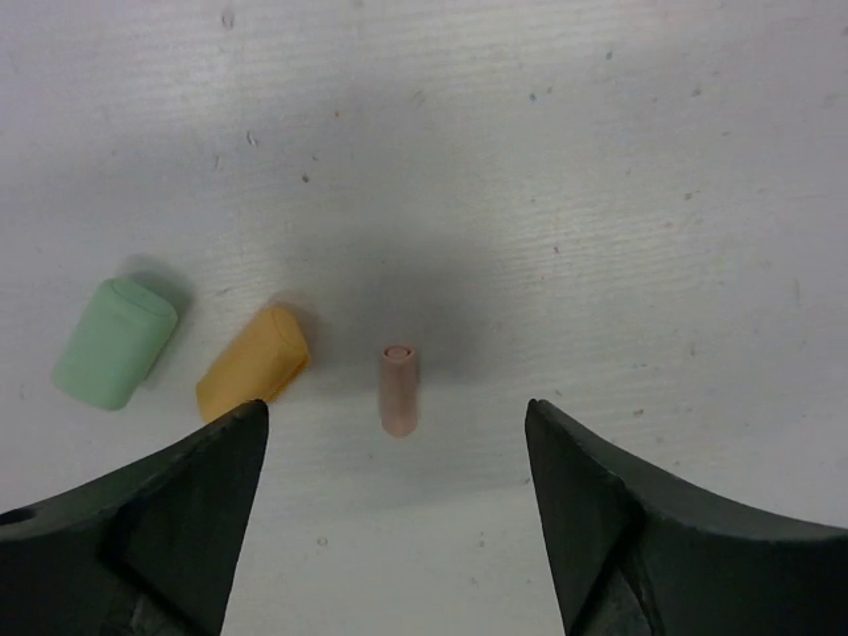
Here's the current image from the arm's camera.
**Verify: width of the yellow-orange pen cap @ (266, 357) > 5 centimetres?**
nope

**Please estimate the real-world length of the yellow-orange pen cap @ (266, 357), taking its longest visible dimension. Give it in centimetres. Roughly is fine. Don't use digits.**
four centimetres

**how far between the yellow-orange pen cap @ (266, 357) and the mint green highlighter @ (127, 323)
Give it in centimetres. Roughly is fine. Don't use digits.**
four centimetres

